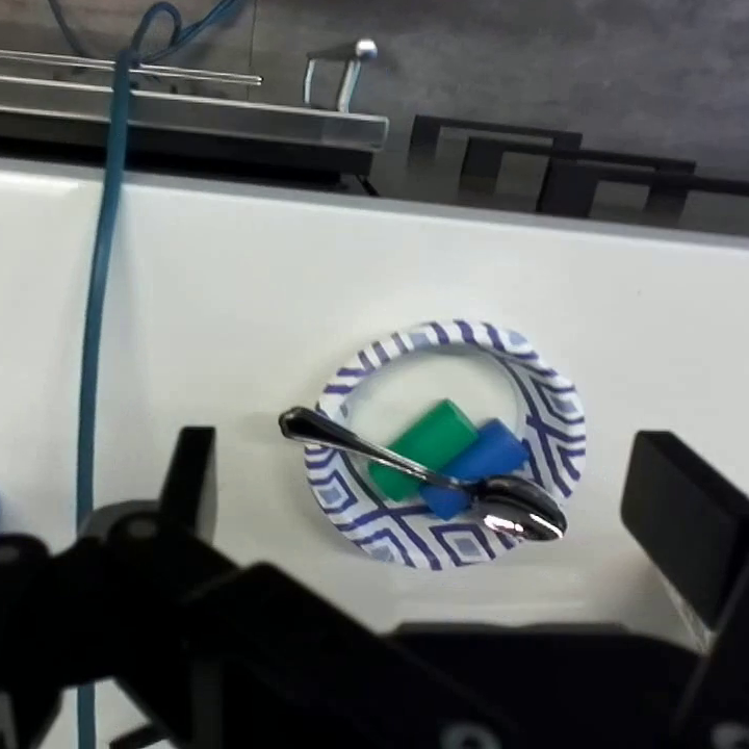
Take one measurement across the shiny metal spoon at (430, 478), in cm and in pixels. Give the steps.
Real span ≈ 16.5 cm
Opposite edges: (280, 428), (566, 523)
Span in the image = sqrt((566 - 280)^2 + (523 - 428)^2) = 301 px
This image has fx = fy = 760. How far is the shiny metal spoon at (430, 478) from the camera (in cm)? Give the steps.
Distance from the camera = focal length * real span / span in the image = 760 * 16.5 / 301 = 41.7 cm
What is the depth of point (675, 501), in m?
0.139
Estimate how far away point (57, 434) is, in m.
0.444
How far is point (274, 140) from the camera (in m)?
0.430
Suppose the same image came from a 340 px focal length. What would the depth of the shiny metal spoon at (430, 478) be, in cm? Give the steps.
Distance from the camera = focal length * real span / span in the image = 340 * 16.5 / 301 = 18.6 cm
